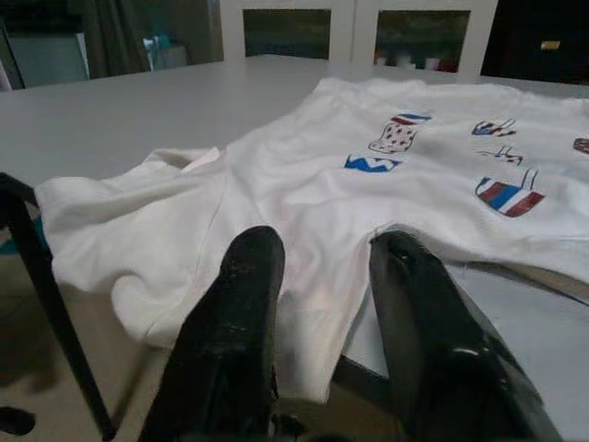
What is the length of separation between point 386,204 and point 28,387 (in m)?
1.140

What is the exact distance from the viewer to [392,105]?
0.449 m

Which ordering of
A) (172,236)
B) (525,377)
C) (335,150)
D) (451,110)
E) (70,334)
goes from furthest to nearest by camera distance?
(70,334), (451,110), (335,150), (172,236), (525,377)

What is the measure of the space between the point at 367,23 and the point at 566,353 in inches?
42.98

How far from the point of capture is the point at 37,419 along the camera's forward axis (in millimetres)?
883

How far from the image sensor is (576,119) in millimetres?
421

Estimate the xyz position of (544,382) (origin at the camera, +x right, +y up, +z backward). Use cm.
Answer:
(8.3, -5.3, -12.2)

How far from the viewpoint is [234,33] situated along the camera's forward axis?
1065 millimetres

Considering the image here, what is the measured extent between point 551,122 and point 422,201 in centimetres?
30.2

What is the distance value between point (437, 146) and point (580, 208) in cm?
12.7

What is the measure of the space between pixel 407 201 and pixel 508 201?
0.199ft

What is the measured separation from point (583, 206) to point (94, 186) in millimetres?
274

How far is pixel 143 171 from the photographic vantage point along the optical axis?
0.805 ft

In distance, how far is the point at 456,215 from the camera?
19.5cm

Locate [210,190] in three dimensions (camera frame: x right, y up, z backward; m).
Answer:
(-0.046, 0.017, -0.201)

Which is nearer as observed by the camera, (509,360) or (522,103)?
(509,360)

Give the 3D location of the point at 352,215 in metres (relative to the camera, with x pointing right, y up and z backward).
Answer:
(0.028, 0.003, -0.182)

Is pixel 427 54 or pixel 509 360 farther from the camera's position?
pixel 427 54

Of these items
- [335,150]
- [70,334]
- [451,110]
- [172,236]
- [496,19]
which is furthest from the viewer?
[496,19]

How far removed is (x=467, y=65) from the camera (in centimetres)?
107.5

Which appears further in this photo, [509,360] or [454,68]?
[454,68]

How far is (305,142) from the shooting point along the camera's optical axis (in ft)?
1.034

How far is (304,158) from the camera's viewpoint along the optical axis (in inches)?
10.92
